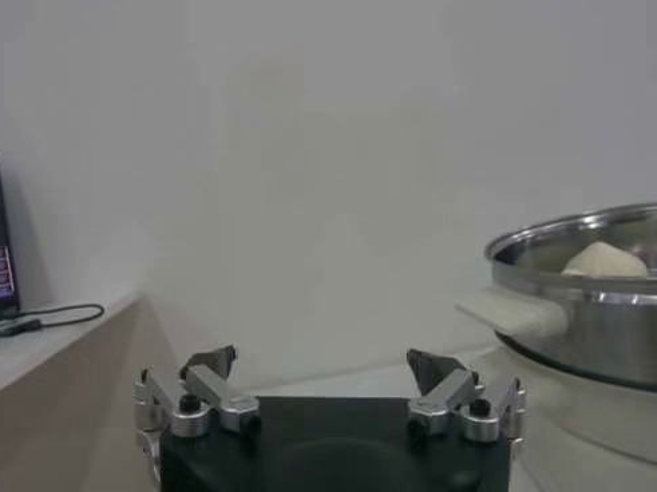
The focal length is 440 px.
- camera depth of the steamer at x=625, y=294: 281 millimeters.
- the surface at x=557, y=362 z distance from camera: 331 millimeters.
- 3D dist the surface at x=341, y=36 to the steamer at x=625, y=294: 543 millimeters.
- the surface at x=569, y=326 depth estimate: 313 millimeters.
